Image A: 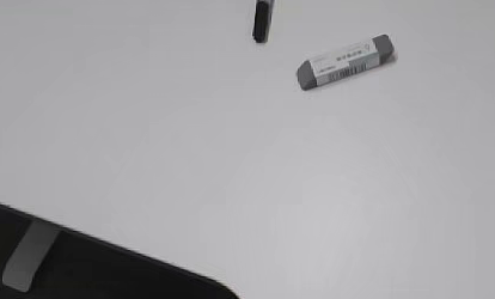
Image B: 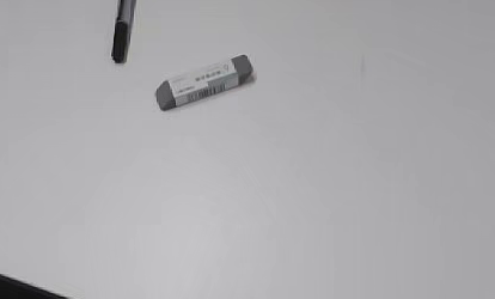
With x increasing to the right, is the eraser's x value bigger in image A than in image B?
yes

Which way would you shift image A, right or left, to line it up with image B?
left

